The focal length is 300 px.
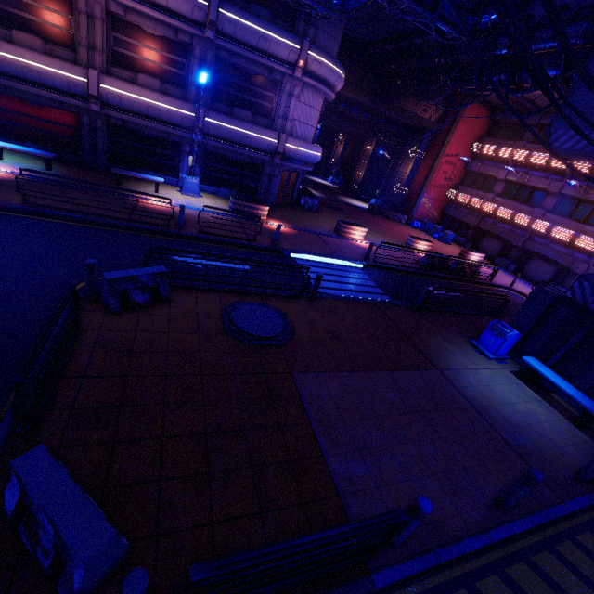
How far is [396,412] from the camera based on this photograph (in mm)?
7078

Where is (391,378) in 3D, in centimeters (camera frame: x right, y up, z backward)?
(259, -223, -816)

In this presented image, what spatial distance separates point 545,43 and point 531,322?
12823 mm

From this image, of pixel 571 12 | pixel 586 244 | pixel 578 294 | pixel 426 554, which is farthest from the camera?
pixel 586 244

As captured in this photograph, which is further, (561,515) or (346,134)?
(346,134)

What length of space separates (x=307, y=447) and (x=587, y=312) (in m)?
10.6

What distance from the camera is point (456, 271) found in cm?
2011

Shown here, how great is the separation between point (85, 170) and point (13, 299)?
41.3 feet

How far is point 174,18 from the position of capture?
14.2 m

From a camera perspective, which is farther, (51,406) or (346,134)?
(346,134)

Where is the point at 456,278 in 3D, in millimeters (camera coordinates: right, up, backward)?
(10451, 1188, -19500)

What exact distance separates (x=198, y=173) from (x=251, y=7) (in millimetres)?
8771

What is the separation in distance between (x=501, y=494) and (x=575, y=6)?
59.2ft

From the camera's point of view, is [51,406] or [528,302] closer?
[51,406]

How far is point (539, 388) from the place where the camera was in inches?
397

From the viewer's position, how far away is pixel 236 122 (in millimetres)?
17094

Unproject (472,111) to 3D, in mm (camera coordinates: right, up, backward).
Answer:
(16850, 17739, -28453)

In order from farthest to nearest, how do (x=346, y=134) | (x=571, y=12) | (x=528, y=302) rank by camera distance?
(x=346, y=134)
(x=571, y=12)
(x=528, y=302)

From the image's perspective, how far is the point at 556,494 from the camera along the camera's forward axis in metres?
6.36

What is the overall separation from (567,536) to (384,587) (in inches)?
173

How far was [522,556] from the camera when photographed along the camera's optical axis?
17.0 feet

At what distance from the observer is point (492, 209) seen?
27.8m

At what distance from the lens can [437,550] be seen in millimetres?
4680
